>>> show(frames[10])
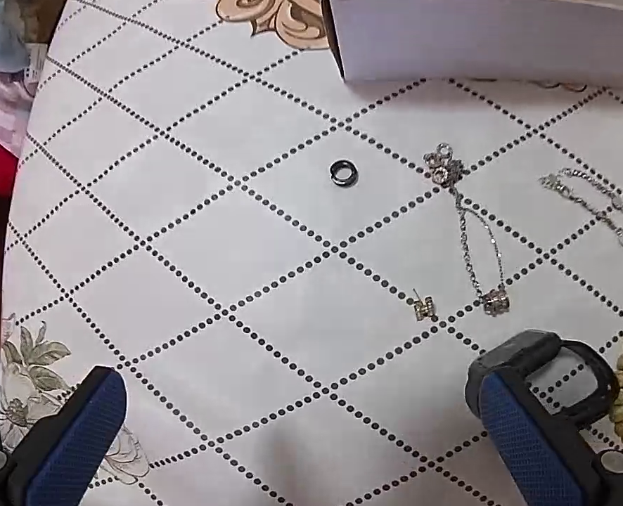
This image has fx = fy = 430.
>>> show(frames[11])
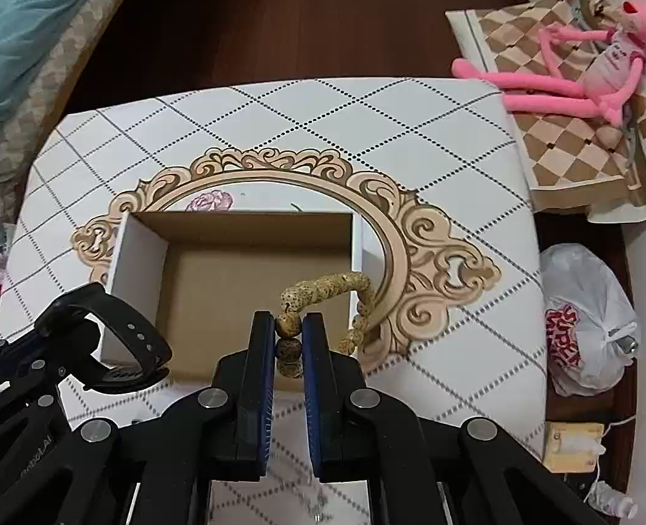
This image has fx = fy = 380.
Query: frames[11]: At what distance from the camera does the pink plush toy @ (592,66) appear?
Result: The camera is separated from the pink plush toy @ (592,66) by 50.2 centimeters.
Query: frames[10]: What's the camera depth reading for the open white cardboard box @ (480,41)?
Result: Seen from the camera, the open white cardboard box @ (480,41) lies at a depth of 18.0 centimeters.
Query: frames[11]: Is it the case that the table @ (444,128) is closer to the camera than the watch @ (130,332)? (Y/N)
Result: N
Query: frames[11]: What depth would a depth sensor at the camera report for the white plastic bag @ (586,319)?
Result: Looking through the camera, the white plastic bag @ (586,319) is about 51.3 centimeters away.
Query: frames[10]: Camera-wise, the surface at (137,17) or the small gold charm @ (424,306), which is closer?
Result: Between the surface at (137,17) and the small gold charm @ (424,306), the one that comes first in depth is the small gold charm @ (424,306).
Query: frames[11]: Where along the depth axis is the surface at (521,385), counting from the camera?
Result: In camera coordinates, the surface at (521,385) has a depth of 26.2 centimeters.
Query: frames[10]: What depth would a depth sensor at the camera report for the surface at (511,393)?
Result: Seen from the camera, the surface at (511,393) lies at a depth of 9.5 centimeters.
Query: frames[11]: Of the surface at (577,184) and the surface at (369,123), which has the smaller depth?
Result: Out of the surface at (577,184) and the surface at (369,123), closest to the camera is the surface at (369,123).
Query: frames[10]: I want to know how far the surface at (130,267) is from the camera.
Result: Seen from the camera, the surface at (130,267) lies at a depth of 22.5 centimeters.
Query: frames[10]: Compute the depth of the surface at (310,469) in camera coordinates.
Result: From the lens, the surface at (310,469) is about 18.9 centimeters away.
